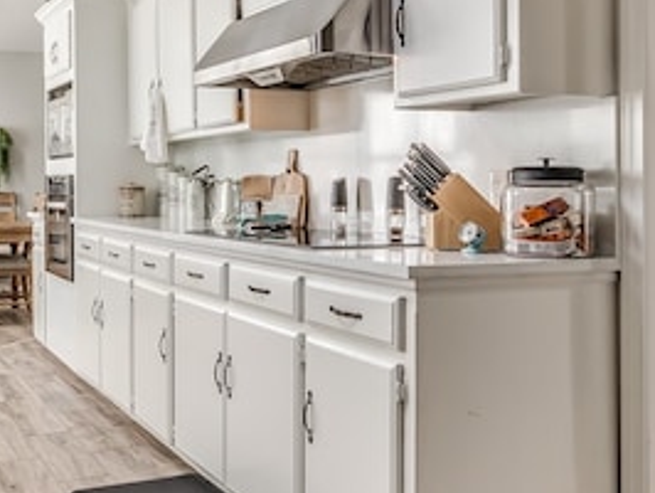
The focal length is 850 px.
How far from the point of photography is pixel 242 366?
272 cm

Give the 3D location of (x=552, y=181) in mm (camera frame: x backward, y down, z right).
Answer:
(-2271, -168, 547)

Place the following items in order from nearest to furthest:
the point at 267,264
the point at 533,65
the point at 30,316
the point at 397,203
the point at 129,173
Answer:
the point at 533,65 < the point at 267,264 < the point at 397,203 < the point at 129,173 < the point at 30,316

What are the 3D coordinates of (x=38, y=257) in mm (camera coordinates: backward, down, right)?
(-5438, 77, -1919)

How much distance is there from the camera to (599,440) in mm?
2306

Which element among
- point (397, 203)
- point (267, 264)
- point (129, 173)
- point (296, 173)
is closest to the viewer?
point (267, 264)

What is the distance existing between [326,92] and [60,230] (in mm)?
2091

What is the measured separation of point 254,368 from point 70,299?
2.39m

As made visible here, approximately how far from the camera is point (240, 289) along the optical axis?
272cm

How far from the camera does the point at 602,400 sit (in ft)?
7.55

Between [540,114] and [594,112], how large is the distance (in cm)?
19

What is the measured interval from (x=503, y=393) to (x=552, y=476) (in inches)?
10.4

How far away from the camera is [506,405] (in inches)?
84.4

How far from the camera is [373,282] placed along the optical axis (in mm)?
2125

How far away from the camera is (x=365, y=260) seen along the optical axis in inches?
84.7

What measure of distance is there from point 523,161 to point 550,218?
33 cm

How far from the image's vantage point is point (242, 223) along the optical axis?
3.49 m

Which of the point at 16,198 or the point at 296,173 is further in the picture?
the point at 16,198

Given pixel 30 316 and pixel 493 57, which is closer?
pixel 493 57

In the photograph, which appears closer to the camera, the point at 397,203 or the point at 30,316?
the point at 397,203

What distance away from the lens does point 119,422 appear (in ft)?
12.8

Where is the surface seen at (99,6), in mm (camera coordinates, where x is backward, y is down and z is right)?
(-4625, -1359, -1284)

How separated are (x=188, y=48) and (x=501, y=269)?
91.6 inches
